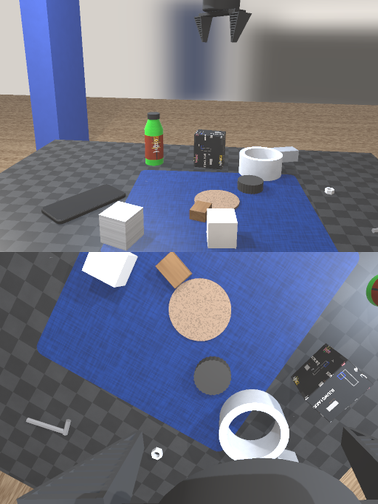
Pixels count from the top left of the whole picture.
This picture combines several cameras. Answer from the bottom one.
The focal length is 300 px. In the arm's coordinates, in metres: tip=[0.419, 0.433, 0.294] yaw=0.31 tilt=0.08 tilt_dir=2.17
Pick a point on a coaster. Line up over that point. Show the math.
Coaster: at (200, 309)
Going straight down, the gripper lands at: (230, 324)
Error right in the image ~ -0.042 m
Error up in the image ~ 0.023 m
Image right, in the arm's axes = (cos(yaw), sin(yaw)) = (cos(0.31), sin(0.31)) = (0.952, 0.305)
Image up, in the arm's axes = (-sin(yaw), cos(yaw)) = (-0.305, 0.952)
Move = error right * image right + error up * image up = -0.042 * (0.952, 0.305) + 0.023 * (-0.305, 0.952) = (-0.047, 0.009) m
New position = tip + move = (0.419, 0.433) + (-0.047, 0.009) = (0.372, 0.442) m
Length of the move = sqrt((-0.047)**2 + 0.009**2) = 0.048 m
Lined up before moving (within 0.02 m)? 0.048 >= 0.02, so no
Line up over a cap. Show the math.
Cap: at (212, 375)
Going straight down, the gripper lands at: (230, 324)
Error right in the image ~ -0.027 m
Error up in the image ~ -0.070 m
Image right, in the arm's axes = (cos(yaw), sin(yaw)) = (cos(0.31), sin(0.31)) = (0.952, 0.305)
Image up, in the arm's axes = (-sin(yaw), cos(yaw)) = (-0.305, 0.952)
Move = error right * image right + error up * image up = -0.027 * (0.952, 0.305) + (-0.070) * (-0.305, 0.952) = (-0.004, -0.075) m
New position = tip + move = (0.419, 0.433) + (-0.004, -0.075) = (0.415, 0.358) m
Length of the move = sqrt((-0.004)**2 + (-0.075)**2) = 0.075 m
Lined up before moving (within 0.02 m)? 0.075 >= 0.02, so no
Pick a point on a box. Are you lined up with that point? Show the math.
Box: at (330, 382)
Going straight down, the gripper lands at: (230, 324)
Error right in the image ~ 0.118 m
Error up in the image ~ -0.058 m
Image right, in the arm's axes = (cos(yaw), sin(yaw)) = (cos(0.31), sin(0.31)) = (0.952, 0.305)
Image up, in the arm's axes = (-sin(yaw), cos(yaw)) = (-0.305, 0.952)
Move = error right * image right + error up * image up = 0.118 * (0.952, 0.305) + (-0.058) * (-0.305, 0.952) = (0.130, -0.019) m
New position = tip + move = (0.419, 0.433) + (0.130, -0.019) = (0.549, 0.414) m
Length of the move = sqrt(0.130**2 + (-0.019)**2) = 0.131 m
Lined up (within 0.02 m)? 0.131 >= 0.02, so no
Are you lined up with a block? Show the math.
Block: at (174, 269)
Going straight down, the gripper lands at: (230, 324)
Error right in the image ~ -0.074 m
Error up in the image ~ 0.078 m
Image right, in the arm's axes = (cos(yaw), sin(yaw)) = (cos(0.31), sin(0.31)) = (0.952, 0.305)
Image up, in the arm's axes = (-sin(yaw), cos(yaw)) = (-0.305, 0.952)
Move = error right * image right + error up * image up = -0.074 * (0.952, 0.305) + 0.078 * (-0.305, 0.952) = (-0.094, 0.052) m
New position = tip + move = (0.419, 0.433) + (-0.094, 0.052) = (0.325, 0.485) m
Length of the move = sqrt((-0.094)**2 + 0.052**2) = 0.107 m
Lined up (within 0.02 m)? 0.107 >= 0.02, so no
